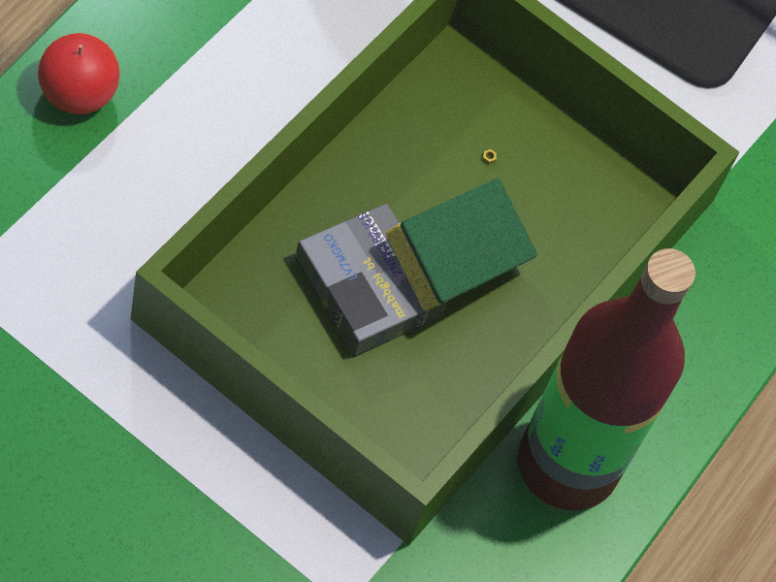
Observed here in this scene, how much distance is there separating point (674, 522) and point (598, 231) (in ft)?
2.78

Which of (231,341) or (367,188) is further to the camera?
(367,188)

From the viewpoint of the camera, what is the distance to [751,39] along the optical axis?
6.419 ft

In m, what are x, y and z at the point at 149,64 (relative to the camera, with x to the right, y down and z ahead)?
(-0.181, -0.173, 1.878)

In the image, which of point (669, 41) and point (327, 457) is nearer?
point (327, 457)

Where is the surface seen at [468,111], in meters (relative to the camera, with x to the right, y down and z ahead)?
(0.062, -0.138, 1.896)

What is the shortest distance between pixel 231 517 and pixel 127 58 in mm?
381

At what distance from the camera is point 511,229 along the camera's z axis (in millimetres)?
1806

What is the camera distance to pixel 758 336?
1847mm

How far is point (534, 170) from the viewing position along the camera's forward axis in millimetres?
1880

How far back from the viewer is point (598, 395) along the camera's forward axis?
1.60m

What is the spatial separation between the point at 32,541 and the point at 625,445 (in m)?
0.41

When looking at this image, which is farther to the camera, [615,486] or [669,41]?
[669,41]

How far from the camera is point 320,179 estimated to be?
72.81 inches

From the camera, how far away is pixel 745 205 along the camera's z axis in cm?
189.8

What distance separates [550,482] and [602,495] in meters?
0.04

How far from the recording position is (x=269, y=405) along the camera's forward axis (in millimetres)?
1721

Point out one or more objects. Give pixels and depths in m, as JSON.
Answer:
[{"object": "box", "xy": [363, 280], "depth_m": 1.785}, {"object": "sponge", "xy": [461, 243], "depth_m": 1.777}]
